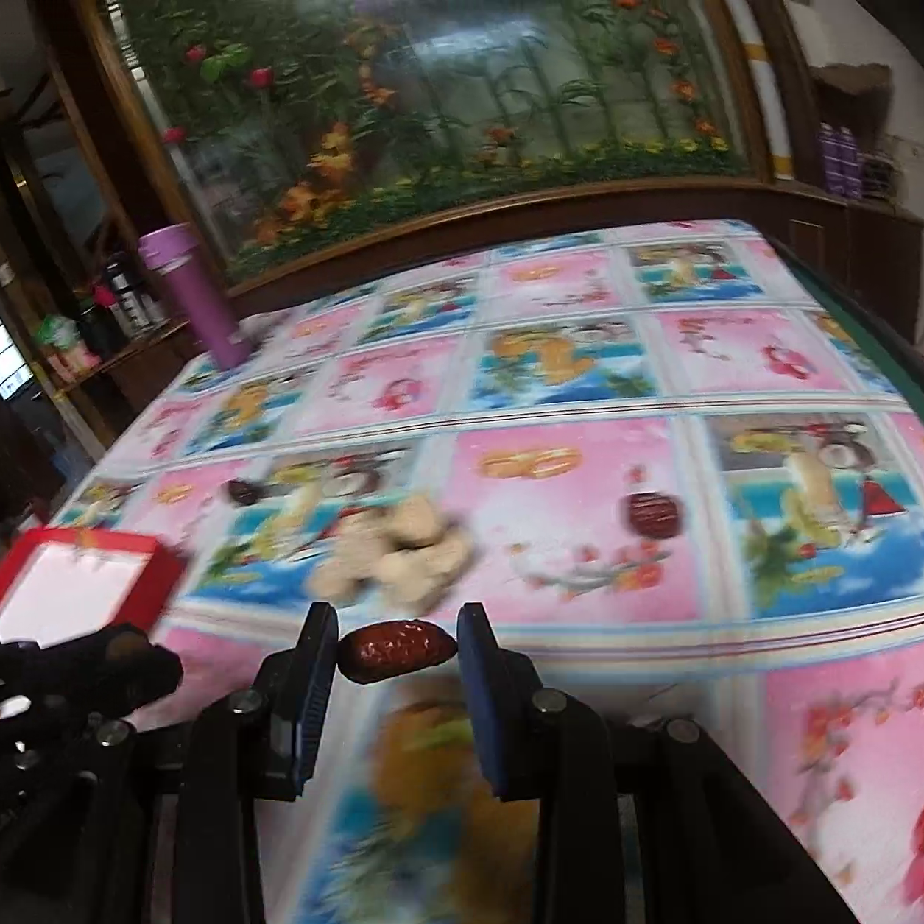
Input: Estimate the beige chunk at <416, 523>'s real width, not how big it looks in the image. [centimetres] Number only.
Output: 2.1
Input: Which of the dark red date at <387, 649> and the beige chunk at <416, 523> is the camera farther from?
Output: beige chunk
Input: What is the true 3D distance from the dark red date at <387, 649> to the beige chunk at <416, 523> in centimetres? Number only.
Output: 8.2
